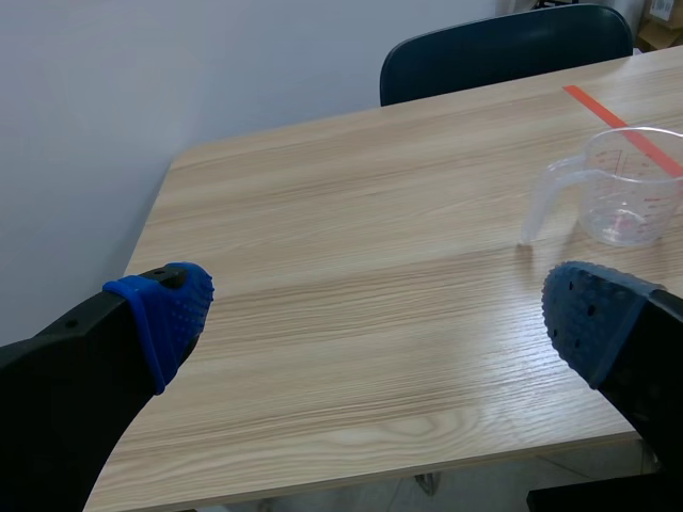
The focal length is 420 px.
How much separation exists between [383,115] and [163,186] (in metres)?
0.369

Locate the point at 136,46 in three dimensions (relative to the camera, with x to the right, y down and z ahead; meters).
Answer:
(-0.307, -0.321, 0.610)

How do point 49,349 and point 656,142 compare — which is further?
point 656,142

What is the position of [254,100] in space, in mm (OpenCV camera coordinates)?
(-179, -325, 831)

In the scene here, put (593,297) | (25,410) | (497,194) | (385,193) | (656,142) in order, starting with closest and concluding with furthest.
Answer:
1. (25,410)
2. (593,297)
3. (656,142)
4. (497,194)
5. (385,193)

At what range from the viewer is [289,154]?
0.651 meters

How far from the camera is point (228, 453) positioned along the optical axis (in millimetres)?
322

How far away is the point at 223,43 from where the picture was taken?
0.737 metres

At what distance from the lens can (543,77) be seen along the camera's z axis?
69.8cm

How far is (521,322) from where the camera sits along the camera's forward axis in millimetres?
363

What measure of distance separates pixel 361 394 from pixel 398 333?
0.067 metres

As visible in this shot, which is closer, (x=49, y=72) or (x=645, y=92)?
(x=49, y=72)

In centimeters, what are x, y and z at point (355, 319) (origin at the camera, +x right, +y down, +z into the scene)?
(1.1, 5.2, 39.7)

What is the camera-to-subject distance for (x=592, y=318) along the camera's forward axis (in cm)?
8.9

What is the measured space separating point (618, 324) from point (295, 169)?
1.867 ft

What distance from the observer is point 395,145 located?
61.7cm

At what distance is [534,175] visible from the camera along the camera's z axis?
509 millimetres

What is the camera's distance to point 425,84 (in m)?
0.728

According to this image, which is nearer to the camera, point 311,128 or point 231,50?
point 311,128

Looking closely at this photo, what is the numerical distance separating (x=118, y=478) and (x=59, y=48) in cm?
52.3

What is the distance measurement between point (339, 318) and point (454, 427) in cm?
14.3

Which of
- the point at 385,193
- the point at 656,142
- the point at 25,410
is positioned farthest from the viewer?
the point at 385,193
